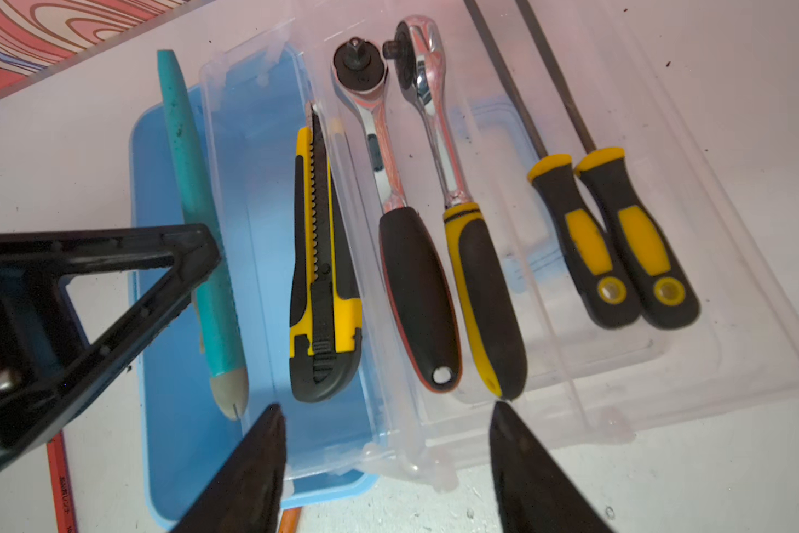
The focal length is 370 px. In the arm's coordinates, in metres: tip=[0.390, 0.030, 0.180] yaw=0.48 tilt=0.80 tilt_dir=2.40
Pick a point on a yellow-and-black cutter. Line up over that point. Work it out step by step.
Yellow-and-black cutter: at (326, 302)
Spot straight below the gripper: (416, 393)
Offset right in the image ~ -0.053 m
Offset up in the image ~ 0.033 m
Image right, in the arm's axes = (cos(yaw), sin(yaw)) = (cos(0.48), sin(0.48)) = (0.887, 0.462)
Image up, in the arm's axes = (-sin(yaw), cos(yaw)) = (-0.462, 0.887)
Move = offset right * image right + offset up * image up = -0.053 * (0.887, 0.462) + 0.033 * (-0.462, 0.887) = (-0.062, 0.005) m
Goal = tip + move = (0.390, 0.030) + (-0.062, 0.005) = (0.328, 0.035) m
Distance to move = sqrt((-0.062)**2 + 0.005**2) = 0.062 m
Lined up to begin with (within 0.02 m)? 0.062 >= 0.02, so no
